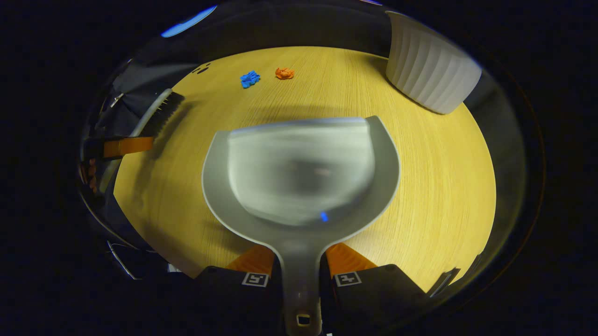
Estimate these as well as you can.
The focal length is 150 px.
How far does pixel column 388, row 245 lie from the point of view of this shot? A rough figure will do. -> 13 cm
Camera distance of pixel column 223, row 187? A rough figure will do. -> 16 cm
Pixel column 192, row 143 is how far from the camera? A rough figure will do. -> 21 cm
